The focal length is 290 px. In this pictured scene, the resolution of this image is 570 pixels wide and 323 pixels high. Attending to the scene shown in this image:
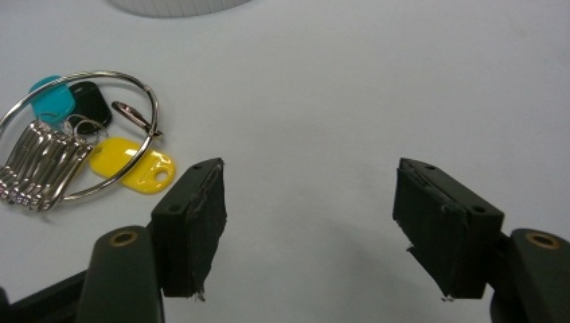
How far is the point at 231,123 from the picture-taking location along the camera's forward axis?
0.166 meters

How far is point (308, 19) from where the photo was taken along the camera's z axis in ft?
0.712

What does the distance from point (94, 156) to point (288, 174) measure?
100mm

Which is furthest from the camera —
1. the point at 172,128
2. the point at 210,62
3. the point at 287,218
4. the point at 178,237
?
the point at 210,62

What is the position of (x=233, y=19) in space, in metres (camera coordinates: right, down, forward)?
(-0.039, -0.107, 0.220)

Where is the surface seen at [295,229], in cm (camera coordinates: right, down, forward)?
(0.5, 3.1, 13.2)

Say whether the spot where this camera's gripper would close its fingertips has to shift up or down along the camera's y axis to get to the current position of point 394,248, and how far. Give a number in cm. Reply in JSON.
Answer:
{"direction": "down", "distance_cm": 3.1}

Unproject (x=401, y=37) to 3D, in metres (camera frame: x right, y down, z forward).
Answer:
(0.082, -0.087, 0.203)

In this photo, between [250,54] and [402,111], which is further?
[250,54]

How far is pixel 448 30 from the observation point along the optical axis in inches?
8.12

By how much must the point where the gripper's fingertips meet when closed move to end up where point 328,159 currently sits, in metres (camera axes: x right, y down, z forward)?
(0.014, -0.007, 0.039)

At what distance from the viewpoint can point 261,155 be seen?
153mm

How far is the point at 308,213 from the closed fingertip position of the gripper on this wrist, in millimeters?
29

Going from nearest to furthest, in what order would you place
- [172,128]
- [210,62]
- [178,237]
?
[178,237]
[172,128]
[210,62]

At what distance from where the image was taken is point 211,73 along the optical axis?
188 mm

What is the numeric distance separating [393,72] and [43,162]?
0.200 m

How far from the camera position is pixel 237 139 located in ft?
0.523

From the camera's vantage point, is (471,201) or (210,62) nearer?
(471,201)

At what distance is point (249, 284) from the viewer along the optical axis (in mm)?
120

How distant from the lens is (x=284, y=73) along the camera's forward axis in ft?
0.611

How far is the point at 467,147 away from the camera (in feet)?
0.502

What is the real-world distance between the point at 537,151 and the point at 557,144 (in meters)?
0.013

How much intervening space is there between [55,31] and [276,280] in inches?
9.64

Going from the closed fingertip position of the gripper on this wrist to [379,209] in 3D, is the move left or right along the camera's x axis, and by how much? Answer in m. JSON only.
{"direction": "right", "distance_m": 0.035}

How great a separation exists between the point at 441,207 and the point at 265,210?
0.082m

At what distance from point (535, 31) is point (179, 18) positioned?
25.8 centimetres
